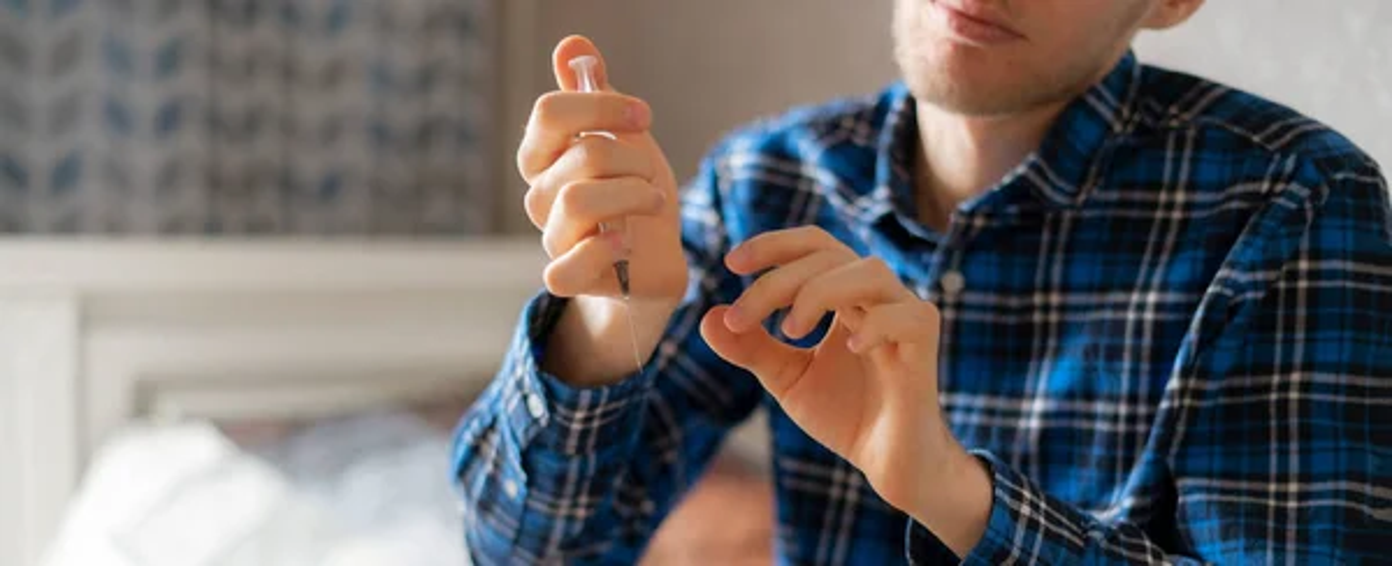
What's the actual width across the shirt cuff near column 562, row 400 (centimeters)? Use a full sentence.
The true width of the shirt cuff near column 562, row 400 is 7.4 cm.
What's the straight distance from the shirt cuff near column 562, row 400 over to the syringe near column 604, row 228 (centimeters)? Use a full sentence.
The distance from the shirt cuff near column 562, row 400 to the syringe near column 604, row 228 is 15.9 cm.
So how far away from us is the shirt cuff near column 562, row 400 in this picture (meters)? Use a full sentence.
The z-distance from the camera to the shirt cuff near column 562, row 400 is 1.064 m.
